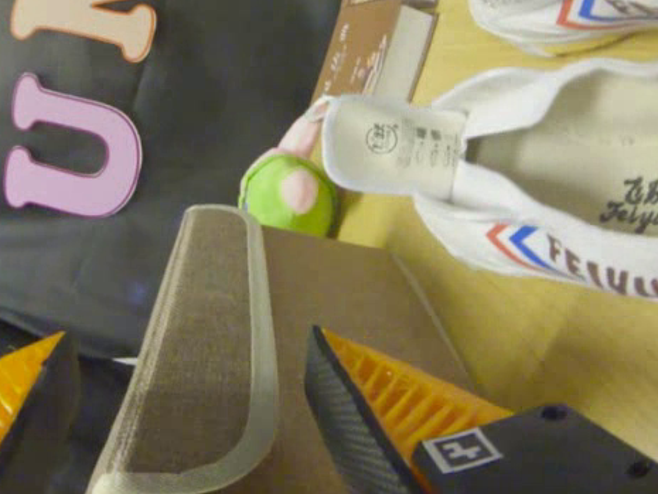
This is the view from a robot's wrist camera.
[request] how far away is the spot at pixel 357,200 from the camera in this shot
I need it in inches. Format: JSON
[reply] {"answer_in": 19.4}
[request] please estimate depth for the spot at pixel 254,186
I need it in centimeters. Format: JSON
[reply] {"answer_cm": 51.1}
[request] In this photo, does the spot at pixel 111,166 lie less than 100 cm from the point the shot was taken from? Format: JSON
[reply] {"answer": true}
